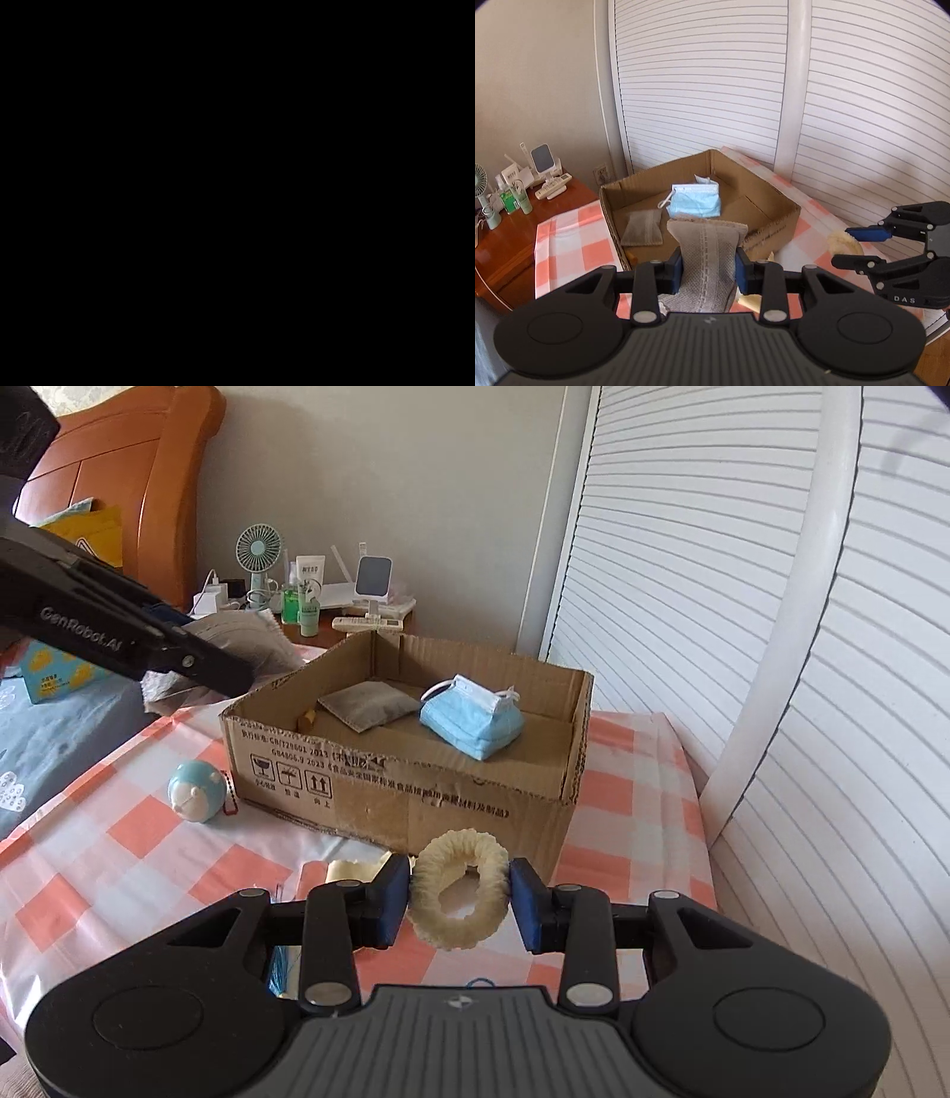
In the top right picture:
**Could you check which is nearer to the camera, the blue face mask at <695, 202> or the grey knitted cloth at <707, 254>?
A. the blue face mask
B. the grey knitted cloth**
B

**Please work out how wide the small grey pouch at <643, 227> is.
A. 0.026 m
B. 0.055 m**
B

**How far is the small grey pouch at <643, 227> from me, looking through this camera?
A. 0.341 m
B. 0.606 m**
A

**Give me the depth of the open cardboard box at <775, 229>.
A. 0.102 m
B. 0.061 m
C. 0.284 m
D. 0.170 m**
C

